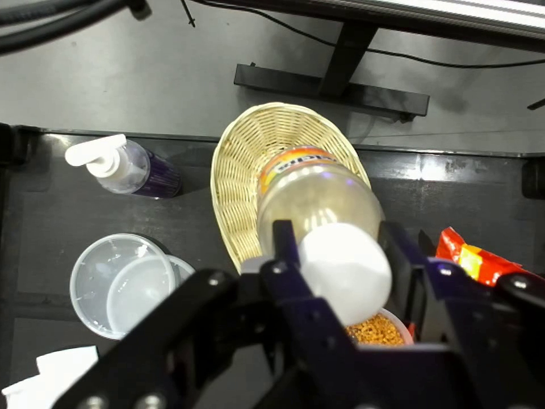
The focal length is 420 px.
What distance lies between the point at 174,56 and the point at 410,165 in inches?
44.45

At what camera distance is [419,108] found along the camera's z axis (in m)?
1.302

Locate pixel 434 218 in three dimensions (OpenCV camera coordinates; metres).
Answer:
(0.188, 0.017, 0.490)

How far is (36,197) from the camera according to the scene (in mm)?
500

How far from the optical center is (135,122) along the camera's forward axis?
140.4cm

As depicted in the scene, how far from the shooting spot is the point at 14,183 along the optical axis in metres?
0.501

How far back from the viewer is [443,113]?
4.489ft

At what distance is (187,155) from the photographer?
0.500m

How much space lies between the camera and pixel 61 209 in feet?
1.635

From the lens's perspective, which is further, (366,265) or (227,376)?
(227,376)

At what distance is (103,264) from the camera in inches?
19.08

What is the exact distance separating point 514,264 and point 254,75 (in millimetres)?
1028

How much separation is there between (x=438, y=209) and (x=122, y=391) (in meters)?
0.469

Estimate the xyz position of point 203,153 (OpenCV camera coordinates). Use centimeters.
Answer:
(-8.3, -6.1, 50.0)

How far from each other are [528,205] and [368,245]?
426 millimetres

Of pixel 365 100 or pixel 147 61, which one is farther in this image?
pixel 147 61

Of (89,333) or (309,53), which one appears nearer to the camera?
(89,333)
